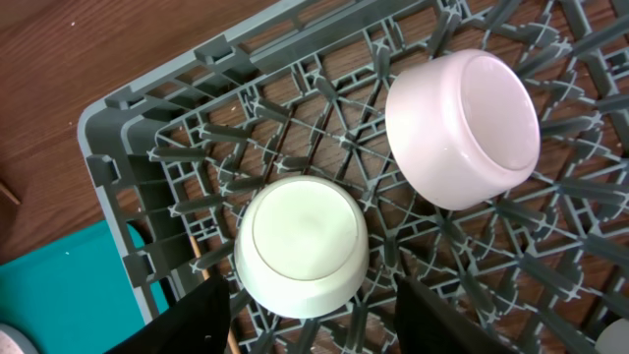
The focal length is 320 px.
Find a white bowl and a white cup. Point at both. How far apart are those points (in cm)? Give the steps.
White bowl: at (300, 252), depth ~ 23.5 cm
White cup: at (462, 117), depth ~ 19.0 cm
Difference in the image plane ~ 13.4 cm
Depth difference = 23.5 - 19.0 = 4.5 cm
Straight-line distance = sqrt(difference in the image plane**2 + depth difference**2) = sqrt(13.4**2 + 4.5**2) = 14.1 cm
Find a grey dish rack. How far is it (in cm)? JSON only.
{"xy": [287, 113], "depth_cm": 31.8}
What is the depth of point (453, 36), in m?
0.302
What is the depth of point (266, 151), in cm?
32.7
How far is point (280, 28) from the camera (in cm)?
25.4
